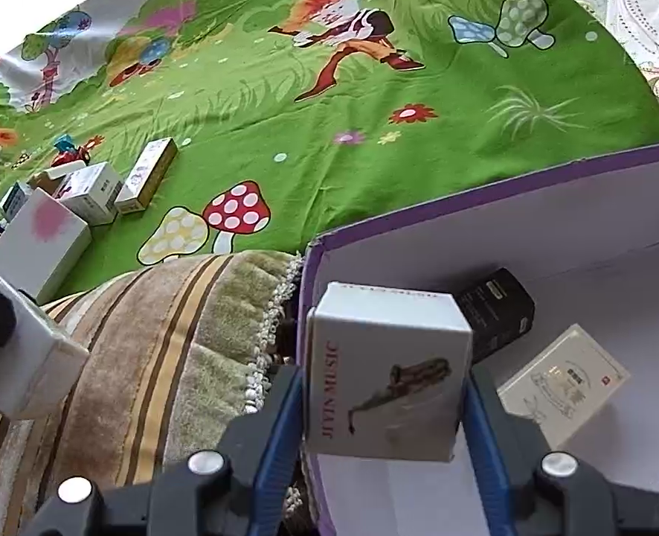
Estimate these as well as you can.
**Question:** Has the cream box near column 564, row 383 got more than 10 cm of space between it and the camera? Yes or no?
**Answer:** yes

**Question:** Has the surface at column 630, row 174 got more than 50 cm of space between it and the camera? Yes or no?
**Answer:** no

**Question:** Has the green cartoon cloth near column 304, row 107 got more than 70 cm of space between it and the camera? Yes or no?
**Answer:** no

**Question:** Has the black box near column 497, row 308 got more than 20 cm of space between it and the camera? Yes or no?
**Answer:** yes

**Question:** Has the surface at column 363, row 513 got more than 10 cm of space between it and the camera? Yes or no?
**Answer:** yes

